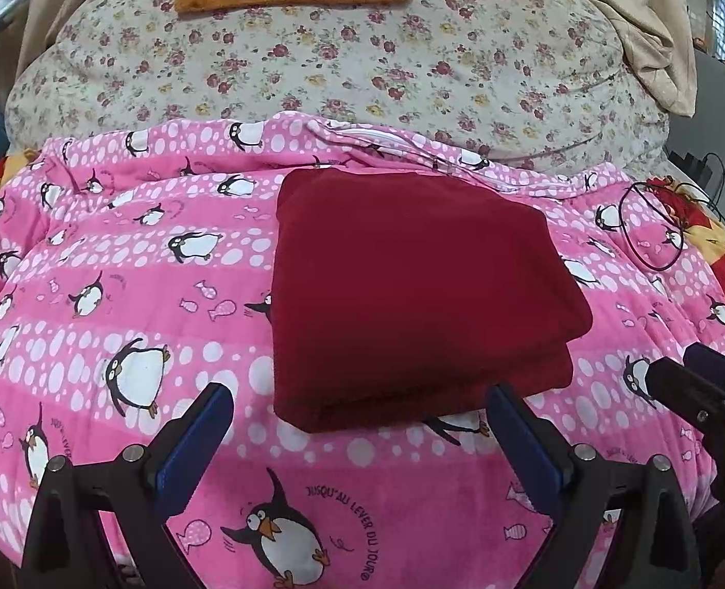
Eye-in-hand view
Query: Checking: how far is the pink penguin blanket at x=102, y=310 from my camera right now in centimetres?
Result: About 18.7 cm.
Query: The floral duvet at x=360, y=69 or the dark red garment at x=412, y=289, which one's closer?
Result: The dark red garment.
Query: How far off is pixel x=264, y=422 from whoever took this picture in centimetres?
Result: About 15.1 cm.
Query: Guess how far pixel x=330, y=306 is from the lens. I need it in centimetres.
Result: About 16.0 cm.
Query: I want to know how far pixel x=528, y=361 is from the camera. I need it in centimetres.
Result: About 15.3 cm.
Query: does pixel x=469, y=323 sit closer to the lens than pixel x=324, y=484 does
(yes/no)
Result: No.
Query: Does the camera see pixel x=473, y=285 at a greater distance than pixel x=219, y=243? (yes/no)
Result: No.
